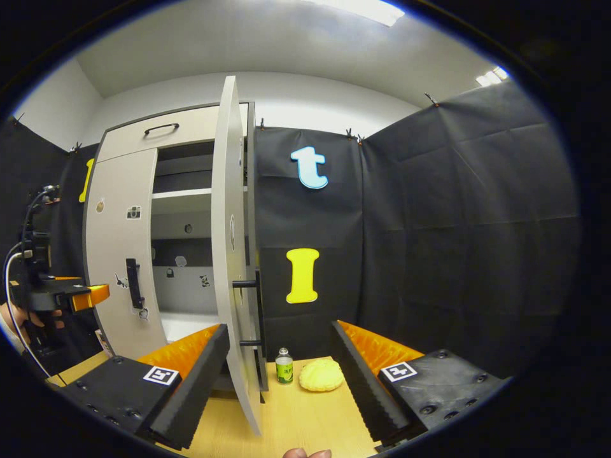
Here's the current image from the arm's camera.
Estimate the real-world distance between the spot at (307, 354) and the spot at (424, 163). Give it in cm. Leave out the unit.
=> 115.5
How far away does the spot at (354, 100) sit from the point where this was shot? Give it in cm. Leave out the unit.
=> 118.1
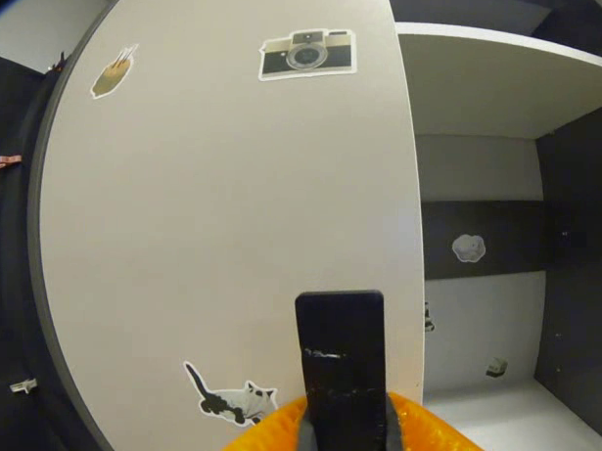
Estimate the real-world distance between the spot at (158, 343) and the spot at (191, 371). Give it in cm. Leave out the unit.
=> 2.5
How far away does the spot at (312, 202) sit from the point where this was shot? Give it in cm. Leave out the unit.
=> 13.1
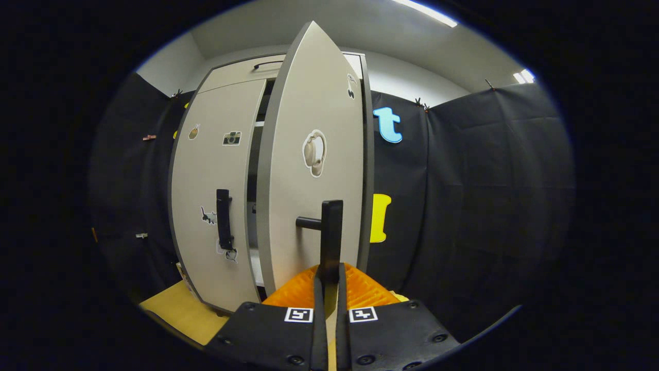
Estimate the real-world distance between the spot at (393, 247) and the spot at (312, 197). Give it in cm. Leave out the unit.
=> 82.9
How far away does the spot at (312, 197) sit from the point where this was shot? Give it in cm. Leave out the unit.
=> 16.8
